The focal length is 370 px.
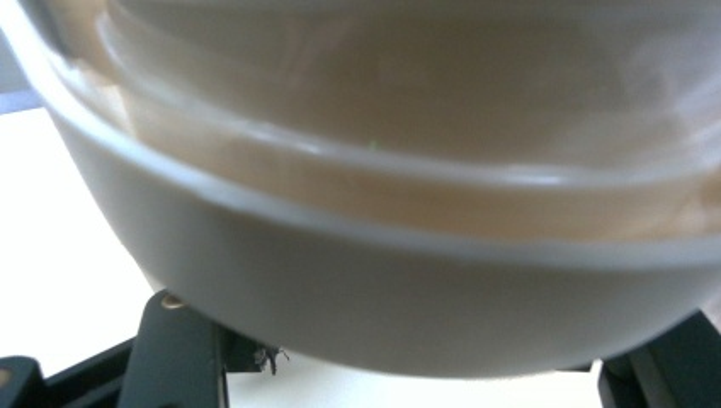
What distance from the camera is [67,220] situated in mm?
285

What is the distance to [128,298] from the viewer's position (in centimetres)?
23.2

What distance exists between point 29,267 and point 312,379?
213mm

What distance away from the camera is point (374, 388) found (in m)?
0.188

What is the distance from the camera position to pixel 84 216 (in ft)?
0.946

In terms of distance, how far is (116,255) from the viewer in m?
0.258

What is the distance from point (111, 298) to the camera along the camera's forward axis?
0.232 m

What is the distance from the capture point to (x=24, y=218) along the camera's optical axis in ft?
0.936

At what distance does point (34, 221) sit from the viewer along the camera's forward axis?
282 mm

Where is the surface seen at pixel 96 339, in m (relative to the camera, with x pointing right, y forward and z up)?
(-0.153, 0.212, -0.078)

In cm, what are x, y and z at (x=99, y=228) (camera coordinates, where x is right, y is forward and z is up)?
(-19.9, 27.9, -1.9)

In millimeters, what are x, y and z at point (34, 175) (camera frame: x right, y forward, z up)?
(-291, 326, 25)

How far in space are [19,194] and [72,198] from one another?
4.5cm

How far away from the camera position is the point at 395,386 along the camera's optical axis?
0.189 m
